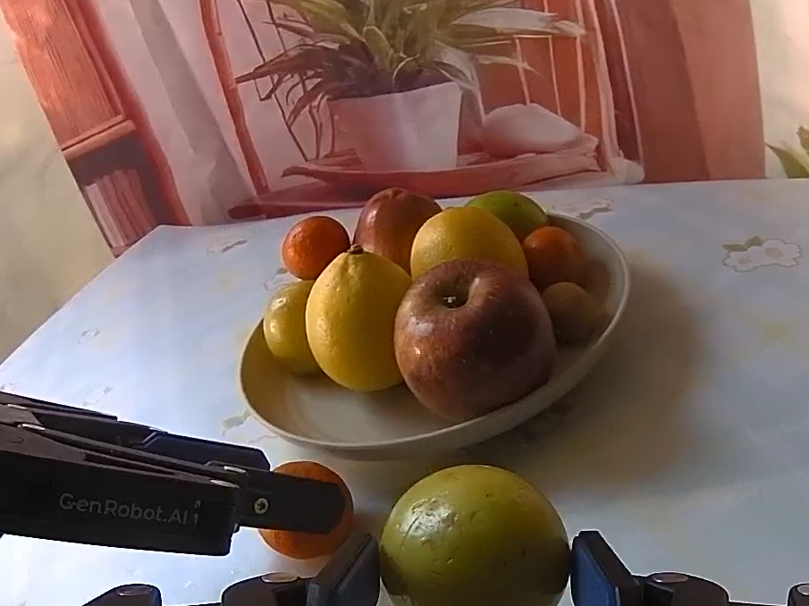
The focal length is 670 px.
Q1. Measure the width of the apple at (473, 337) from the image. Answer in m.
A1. Close to 0.060 m.

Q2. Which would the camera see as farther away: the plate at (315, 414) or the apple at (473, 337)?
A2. The plate is the more distant one.

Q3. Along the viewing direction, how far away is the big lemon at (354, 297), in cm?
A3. It's roughly 28.3 cm from the lens.

